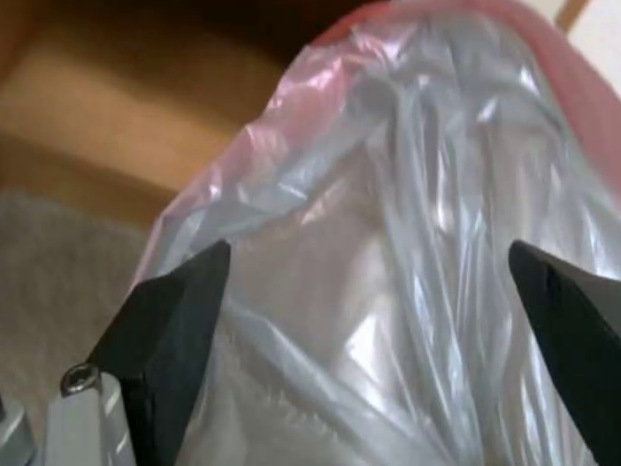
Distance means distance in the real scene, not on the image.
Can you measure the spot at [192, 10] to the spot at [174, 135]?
About 6.0 inches, straight-line.
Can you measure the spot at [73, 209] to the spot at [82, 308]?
About 3.1 inches, straight-line.
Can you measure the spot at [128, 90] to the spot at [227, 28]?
About 5.7 inches, straight-line.
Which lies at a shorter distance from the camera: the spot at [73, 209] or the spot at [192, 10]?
Closer: the spot at [73, 209]
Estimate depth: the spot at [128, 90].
Close to 16.4 inches.
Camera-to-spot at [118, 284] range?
Close to 15.6 inches.
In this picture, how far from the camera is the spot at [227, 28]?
About 20.2 inches from the camera.
